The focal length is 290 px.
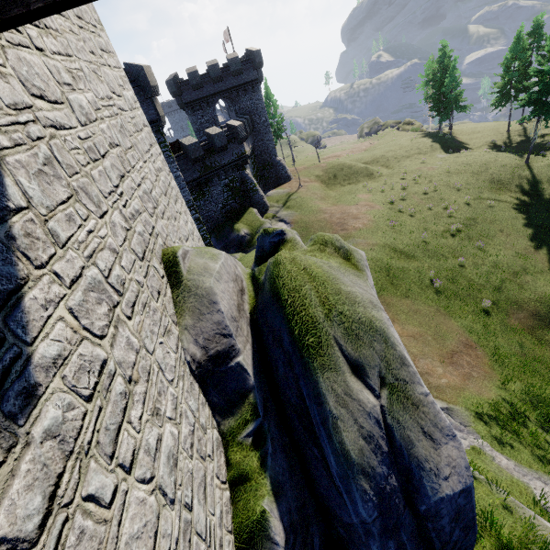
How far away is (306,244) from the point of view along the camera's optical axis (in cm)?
992

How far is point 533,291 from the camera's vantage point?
21.5 m

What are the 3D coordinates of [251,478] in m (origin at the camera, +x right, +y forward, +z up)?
(-0.41, 4.89, -3.45)

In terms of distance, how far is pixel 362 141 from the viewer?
241 ft

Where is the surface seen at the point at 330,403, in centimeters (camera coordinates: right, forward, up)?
(93, 493, -218)

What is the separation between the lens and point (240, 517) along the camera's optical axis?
4502mm

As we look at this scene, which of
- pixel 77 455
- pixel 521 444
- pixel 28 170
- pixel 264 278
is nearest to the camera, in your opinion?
pixel 77 455

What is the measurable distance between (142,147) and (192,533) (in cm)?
745

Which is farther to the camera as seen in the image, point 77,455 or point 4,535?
point 77,455

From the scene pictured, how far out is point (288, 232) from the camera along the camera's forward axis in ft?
27.5

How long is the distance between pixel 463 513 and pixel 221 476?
4.96m

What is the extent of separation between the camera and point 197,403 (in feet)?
15.8

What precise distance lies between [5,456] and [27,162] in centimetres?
253

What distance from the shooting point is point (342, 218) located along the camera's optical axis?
29.8 meters

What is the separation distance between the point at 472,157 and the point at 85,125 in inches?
1809

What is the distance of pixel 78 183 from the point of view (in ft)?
11.7

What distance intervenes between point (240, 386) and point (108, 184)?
4.19 m

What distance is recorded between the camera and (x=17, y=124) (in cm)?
286

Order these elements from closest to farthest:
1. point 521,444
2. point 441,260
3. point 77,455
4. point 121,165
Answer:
point 77,455 → point 121,165 → point 521,444 → point 441,260

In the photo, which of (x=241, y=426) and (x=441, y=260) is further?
(x=441, y=260)

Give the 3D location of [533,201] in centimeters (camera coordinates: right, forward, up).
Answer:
(2595, 2988, 733)

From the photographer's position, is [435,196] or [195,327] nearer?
[195,327]

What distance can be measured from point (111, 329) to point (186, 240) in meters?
5.34
